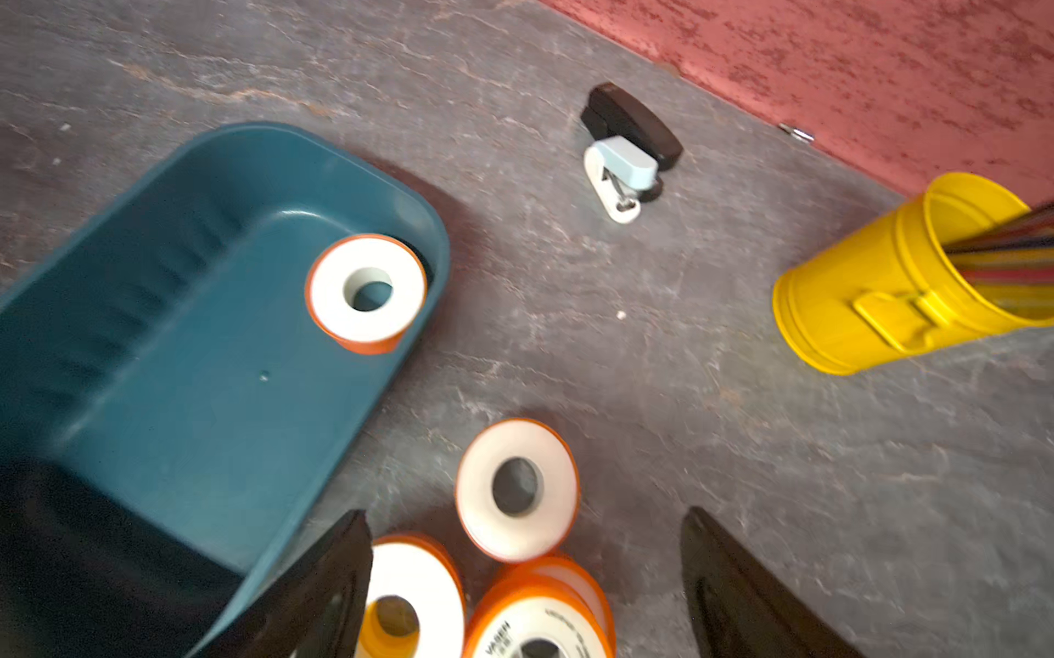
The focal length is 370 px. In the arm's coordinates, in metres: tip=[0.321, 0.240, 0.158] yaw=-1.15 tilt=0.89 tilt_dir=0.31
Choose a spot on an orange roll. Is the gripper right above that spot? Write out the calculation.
Orange roll: at (516, 489)
Where the gripper would land: (492, 514)
Gap right in the picture ≈ 0.016 m
Gap up in the picture ≈ 0.011 m
Picture right, in the arm's axes = (cos(yaw), sin(yaw)) = (cos(-1.15), sin(-1.15)) = (0.408, -0.913)
Picture up, in the arm's axes = (-sin(yaw), cos(yaw)) = (0.913, 0.408)
Move = gap right × picture right + gap up × picture up = 0.016 × (0.408, -0.913) + 0.011 × (0.913, 0.408) = (0.017, -0.010) m
Target = tip + move = (0.321, 0.240) + (0.017, -0.010) = (0.338, 0.230) m
Distance to move = √(0.017² + (-0.010)²) = 0.01972 m
Lined up (within 0.02 m)? 0.01972 < 0.02, so yes
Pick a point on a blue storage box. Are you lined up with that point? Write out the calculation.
Blue storage box: at (171, 399)
Where the gripper would land: (492, 514)
Gap right in the picture ≈ -0.190 m
Gap up in the picture ≈ 0.055 m
Picture right, in the arm's axes = (cos(yaw), sin(yaw)) = (cos(-1.15), sin(-1.15)) = (0.408, -0.913)
Picture up, in the arm's axes = (-sin(yaw), cos(yaw)) = (0.913, 0.408)
Move = gap right × picture right + gap up × picture up = -0.190 × (0.408, -0.913) + 0.055 × (0.913, 0.408) = (-0.027, 0.196) m
Target = tip + move = (0.321, 0.240) + (-0.027, 0.196) = (0.294, 0.436) m
Distance to move = √((-0.027)² + 0.196²) = 0.198 m
Lined up (within 0.02 m)? 0.198 ≥ 0.02, so no
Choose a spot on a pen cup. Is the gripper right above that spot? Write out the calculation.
Pen cup: at (873, 285)
Where the gripper would land: (492, 514)
Gap right in the picture ≈ 0.235 m
Gap up in the picture ≈ 0.124 m
Picture right, in the arm's axes = (cos(yaw), sin(yaw)) = (cos(-1.15), sin(-1.15)) = (0.408, -0.913)
Picture up, in the arm's axes = (-sin(yaw), cos(yaw)) = (0.913, 0.408)
Move = gap right × picture right + gap up × picture up = 0.235 × (0.408, -0.913) + 0.124 × (0.913, 0.408) = (0.209, -0.164) m
Target = tip + move = (0.321, 0.240) + (0.209, -0.164) = (0.530, 0.076) m
Distance to move = √(0.209² + (-0.164)²) = 0.266 m
Lined up (within 0.02 m)? 0.266 ≥ 0.02, so no
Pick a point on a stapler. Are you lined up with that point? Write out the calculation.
Stapler: at (627, 148)
Where the gripper would land: (492, 514)
Gap right in the picture ≈ 0.096 m
Gap up in the picture ≈ 0.245 m
Picture right, in the arm's axes = (cos(yaw), sin(yaw)) = (cos(-1.15), sin(-1.15)) = (0.408, -0.913)
Picture up, in the arm's axes = (-sin(yaw), cos(yaw)) = (0.913, 0.408)
Move = gap right × picture right + gap up × picture up = 0.096 × (0.408, -0.913) + 0.245 × (0.913, 0.408) = (0.263, 0.012) m
Target = tip + move = (0.321, 0.240) + (0.263, 0.012) = (0.584, 0.252) m
Distance to move = √(0.263² + 0.012²) = 0.263 m
Lined up (within 0.02 m)? 0.263 ≥ 0.02, so no
